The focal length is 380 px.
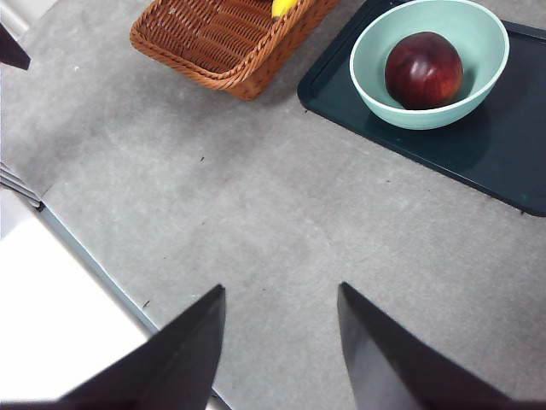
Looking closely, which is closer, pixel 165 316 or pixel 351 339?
pixel 351 339

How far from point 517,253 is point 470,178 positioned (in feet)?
0.218

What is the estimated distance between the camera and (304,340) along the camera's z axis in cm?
30.2

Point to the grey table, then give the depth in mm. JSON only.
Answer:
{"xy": [256, 213], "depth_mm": 362}

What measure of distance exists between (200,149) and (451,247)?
26.7cm

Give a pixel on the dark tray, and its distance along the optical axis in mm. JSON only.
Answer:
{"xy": [502, 145], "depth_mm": 314}

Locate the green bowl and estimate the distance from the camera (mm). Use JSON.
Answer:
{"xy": [368, 83], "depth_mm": 347}

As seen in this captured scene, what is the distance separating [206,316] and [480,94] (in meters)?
0.269

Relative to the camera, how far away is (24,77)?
59.2cm

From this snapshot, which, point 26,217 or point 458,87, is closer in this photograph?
point 458,87

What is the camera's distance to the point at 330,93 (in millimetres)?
392

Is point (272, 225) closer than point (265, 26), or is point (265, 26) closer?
point (272, 225)

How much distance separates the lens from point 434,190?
0.319 m

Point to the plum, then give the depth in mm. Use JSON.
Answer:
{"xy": [424, 68], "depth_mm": 305}

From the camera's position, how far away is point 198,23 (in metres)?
0.487

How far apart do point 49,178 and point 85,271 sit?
0.151 m

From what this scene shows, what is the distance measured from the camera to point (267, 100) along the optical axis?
418mm

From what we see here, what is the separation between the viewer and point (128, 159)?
0.447 meters

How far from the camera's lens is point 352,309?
3.97 inches

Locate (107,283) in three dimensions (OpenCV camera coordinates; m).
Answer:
(-0.171, 0.079, 0.385)

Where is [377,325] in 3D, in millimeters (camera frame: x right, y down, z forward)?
(23, 29, 92)
